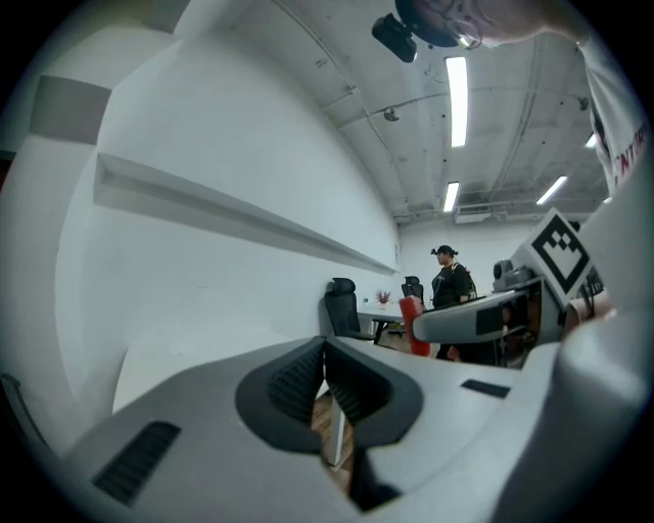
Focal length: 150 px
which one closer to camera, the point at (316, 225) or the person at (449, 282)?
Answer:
point at (316, 225)
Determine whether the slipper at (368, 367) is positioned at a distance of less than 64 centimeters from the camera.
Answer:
Not in view
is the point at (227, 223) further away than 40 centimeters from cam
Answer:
Yes
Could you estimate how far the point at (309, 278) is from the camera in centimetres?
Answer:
126
